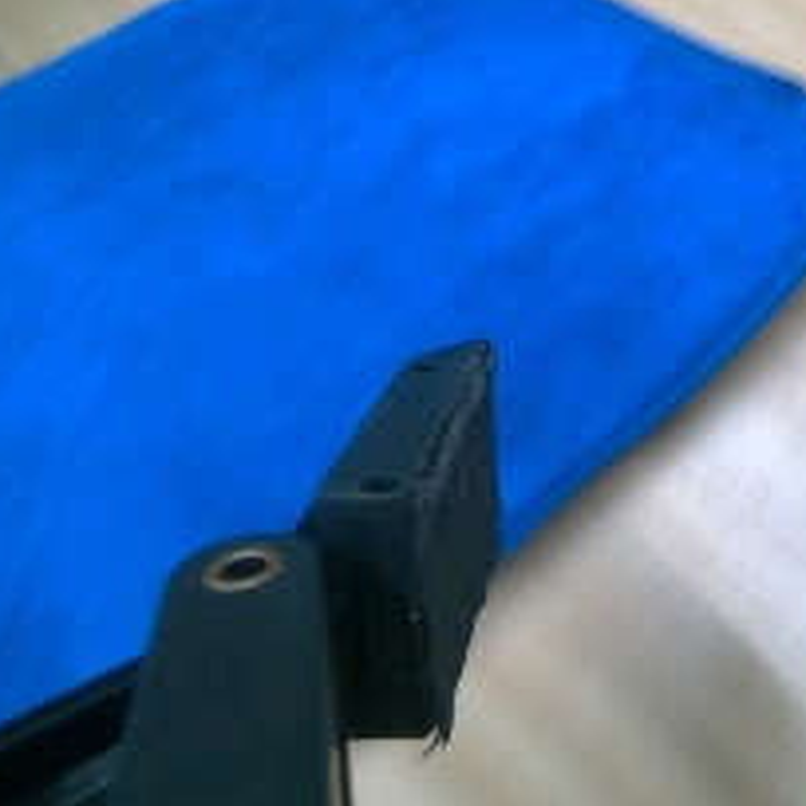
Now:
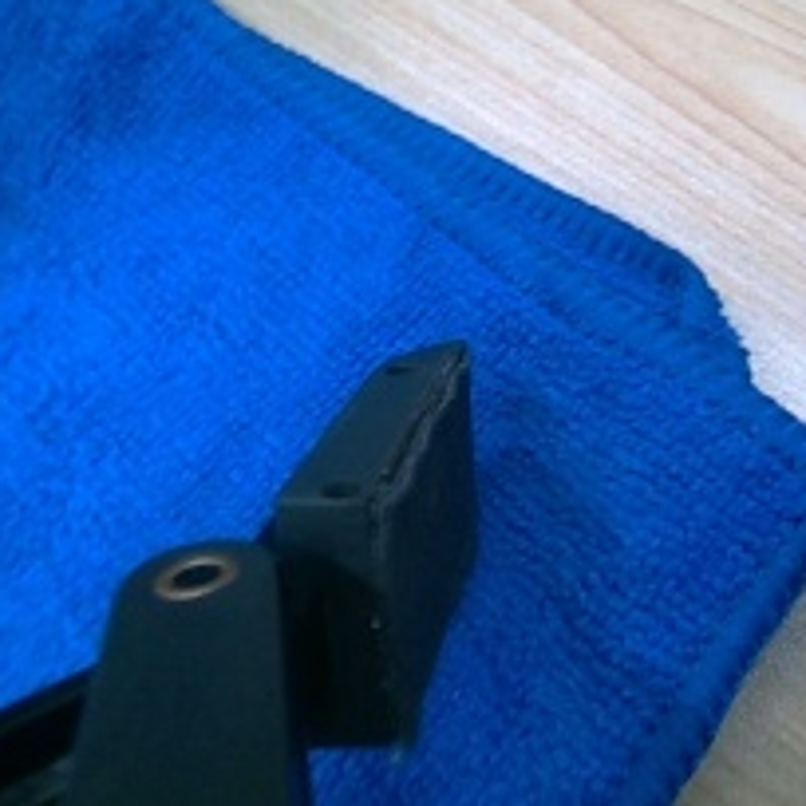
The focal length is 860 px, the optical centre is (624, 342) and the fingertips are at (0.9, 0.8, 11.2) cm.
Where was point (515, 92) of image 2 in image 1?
[701, 13]
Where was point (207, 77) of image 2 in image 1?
out of view
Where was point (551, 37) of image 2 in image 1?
out of view
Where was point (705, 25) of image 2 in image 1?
out of view
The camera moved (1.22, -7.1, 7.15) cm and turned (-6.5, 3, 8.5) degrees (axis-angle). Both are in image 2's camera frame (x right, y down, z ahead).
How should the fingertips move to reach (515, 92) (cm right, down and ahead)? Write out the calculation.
Same point in image 1: (701, 13)
Lens distortion: small
With the camera's turn undone = (701, 13) rotated by (6.5, -3, -8.5) degrees = (599, -108)
Parallax in y = -108 − 92 = -200 px
Pixels from centre = -108 − 342 = -450 px
Depth = (focal length × move down − pixels from centre × move ahead) / parallax = (860 × (-7.1) − (-450) × 7.15) / (-200) = (-6106 − (-3217.5)) / (-200) = -2888.5 / (-200) = 14.4 cm
Right of the camera = (x − centre x) × depth / focal length = (515 − 624) × 14.4 / 860 = -1.8 cm
Down from the camera = (y − centre y) × depth / focal length = (92 − 342) × 14.4 / 860 = -4.2 cm
Offset = (right, down, depth) − fingertips = (-1.8, -4.2, 14.4) − (0.9, 0.8, 11.2) = (-2.7, -5.0, 3.2) cm
Between the fingers? no
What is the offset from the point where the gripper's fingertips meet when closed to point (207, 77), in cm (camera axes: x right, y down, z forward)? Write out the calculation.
Same point in image 1: out of view, so can't triangulate
Depth by eye ≈ 11.8 cm
Right of the camera = (x − centre x) × depth / focal length = (207 − 624) × 11.8 / 860 = -5.7 cm
Down from the camera = (y − centre y) × depth / focal length = (77 − 342) × 11.8 / 860 = -3.6 cm
Offset = (right, down, depth) − fingertips = (-5.7, -3.6, 11.8) − (0.9, 0.8, 11.2) = (-6.6, -4.4, 0.6) cm
Between the fingers? no
